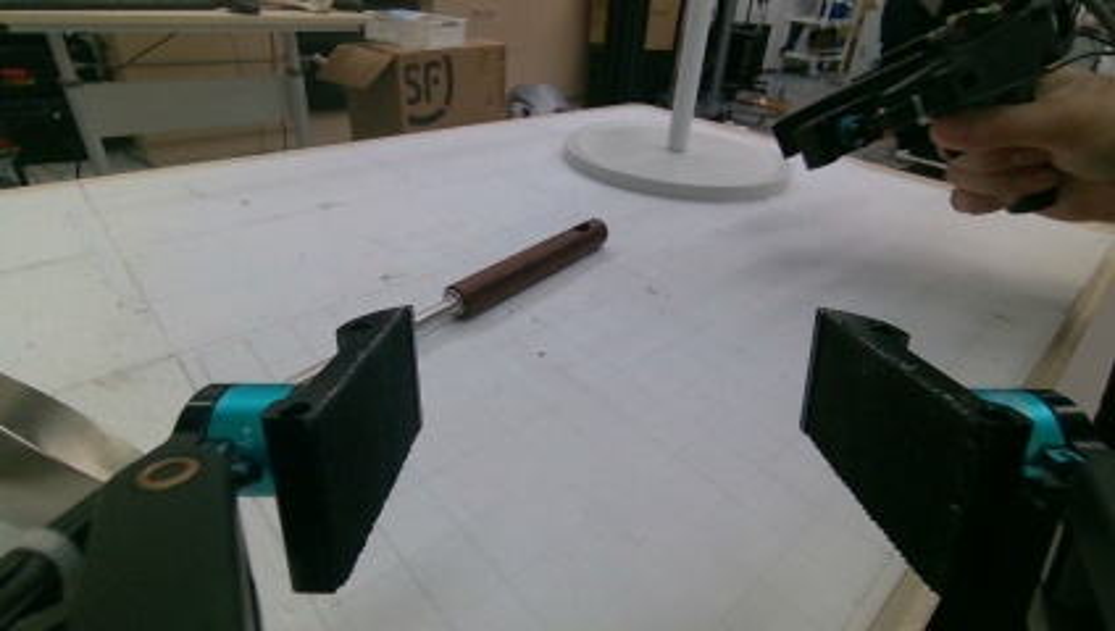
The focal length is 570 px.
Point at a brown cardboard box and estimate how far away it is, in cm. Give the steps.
Position in the image: (435, 80)
Edges: (345, 90), (506, 90)
Size in pixels = 506 - 345 = 161 px
Real size ≈ 56.0 cm
Distance from the camera = focal length · real size / size in pixels = 570 · 56.0 / 161 = 198.3 cm
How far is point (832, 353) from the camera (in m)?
0.10
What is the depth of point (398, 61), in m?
1.67
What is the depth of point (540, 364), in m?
0.26
